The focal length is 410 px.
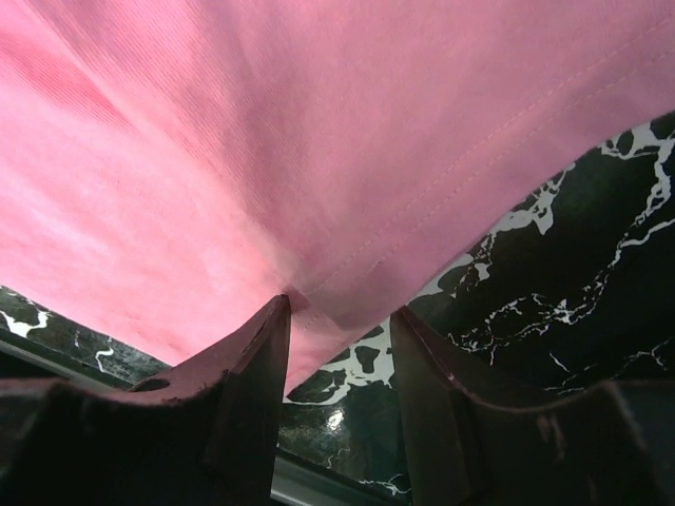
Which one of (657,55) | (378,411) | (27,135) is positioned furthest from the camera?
(378,411)

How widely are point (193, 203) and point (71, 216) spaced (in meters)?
0.042

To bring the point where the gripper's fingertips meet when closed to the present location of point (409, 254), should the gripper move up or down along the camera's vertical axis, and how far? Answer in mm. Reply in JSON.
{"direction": "up", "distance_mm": 20}

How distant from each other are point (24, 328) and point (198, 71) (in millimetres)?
158

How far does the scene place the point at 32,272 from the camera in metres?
0.148

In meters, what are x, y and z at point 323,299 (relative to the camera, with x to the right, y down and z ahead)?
(-0.006, 0.015, 0.143)

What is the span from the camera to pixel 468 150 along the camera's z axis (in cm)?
11.0

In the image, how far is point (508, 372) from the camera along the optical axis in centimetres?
17.6

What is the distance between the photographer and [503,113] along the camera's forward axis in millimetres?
103

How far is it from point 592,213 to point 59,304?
0.191 m

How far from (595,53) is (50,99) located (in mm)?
138

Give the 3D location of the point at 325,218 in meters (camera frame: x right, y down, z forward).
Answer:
(-0.005, -0.012, 0.125)

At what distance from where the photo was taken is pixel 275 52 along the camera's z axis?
95 mm

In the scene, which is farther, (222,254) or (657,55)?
(222,254)

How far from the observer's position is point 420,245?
5.07 inches

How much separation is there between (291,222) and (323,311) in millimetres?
38

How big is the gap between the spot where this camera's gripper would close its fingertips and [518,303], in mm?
68

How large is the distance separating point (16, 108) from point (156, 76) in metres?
0.056

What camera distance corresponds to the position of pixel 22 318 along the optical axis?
176mm

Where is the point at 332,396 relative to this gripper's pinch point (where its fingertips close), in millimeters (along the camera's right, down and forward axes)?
(-2, 46, 45)

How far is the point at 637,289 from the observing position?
0.146 meters

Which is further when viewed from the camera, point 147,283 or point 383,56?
point 147,283

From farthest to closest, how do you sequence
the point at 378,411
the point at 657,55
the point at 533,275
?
the point at 378,411 → the point at 533,275 → the point at 657,55

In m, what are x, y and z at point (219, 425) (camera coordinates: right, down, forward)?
(-0.021, 0.029, 0.070)

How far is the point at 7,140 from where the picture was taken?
0.393ft

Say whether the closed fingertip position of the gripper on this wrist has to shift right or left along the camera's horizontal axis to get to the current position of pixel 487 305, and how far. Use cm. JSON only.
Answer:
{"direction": "right", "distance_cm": 5.6}
